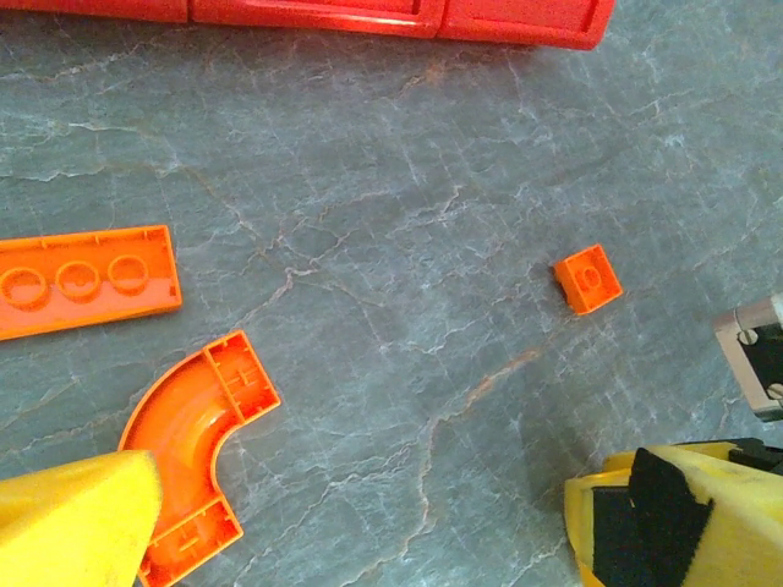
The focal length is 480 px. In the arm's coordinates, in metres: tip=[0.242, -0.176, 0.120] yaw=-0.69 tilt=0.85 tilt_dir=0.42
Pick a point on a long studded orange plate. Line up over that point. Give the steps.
Long studded orange plate: at (80, 281)
Where the gripper would land: (269, 457)
Gap right in the image ≈ -0.072 m
Gap up in the image ≈ 0.061 m
Image right, in the arm's axes = (cos(yaw), sin(yaw)) = (cos(-0.69), sin(-0.69)) = (0.771, -0.637)
Image up, in the arm's axes = (-sin(yaw), cos(yaw)) = (0.637, 0.771)
Move = gap right · image right + gap up · image up = -0.072 · (0.771, -0.637) + 0.061 · (0.637, 0.771) = (-0.017, 0.093) m
New position = tip + move = (0.242, -0.176) + (-0.017, 0.093) = (0.225, -0.083) m
Distance to move = √((-0.017)² + 0.093²) = 0.095 m
Lined up to begin with (within 0.02 m)? 0.095 ≥ 0.02, so no
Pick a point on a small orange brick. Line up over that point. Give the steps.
Small orange brick: at (587, 279)
Where the gripper would land: (269, 457)
Gap right in the image ≈ 0.173 m
Gap up in the image ≈ 0.092 m
Image right, in the arm's axes = (cos(yaw), sin(yaw)) = (cos(-0.69), sin(-0.69)) = (0.771, -0.637)
Image up, in the arm's axes = (-sin(yaw), cos(yaw)) = (0.637, 0.771)
Move = gap right · image right + gap up · image up = 0.173 · (0.771, -0.637) + 0.092 · (0.637, 0.771) = (0.192, -0.039) m
New position = tip + move = (0.242, -0.176) + (0.192, -0.039) = (0.434, -0.215) m
Distance to move = √(0.192² + (-0.039)²) = 0.196 m
Lined up to begin with (within 0.02 m)? 0.196 ≥ 0.02, so no
